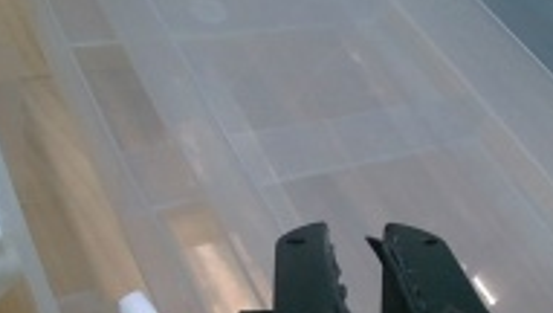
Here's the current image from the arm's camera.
How far away from the viewer does pixel column 47, row 213 sit (inches)? Round it. Tell me briefly. Depth: 12 inches.
What's the z-distance of pixel column 88, row 247 from the camera (inches)? Round it. Tell me briefly. Estimated at 12 inches.
Tell me the distance between the camera and pixel column 59, row 250. (in inches) Round it. Tell me briefly. About 12 inches.
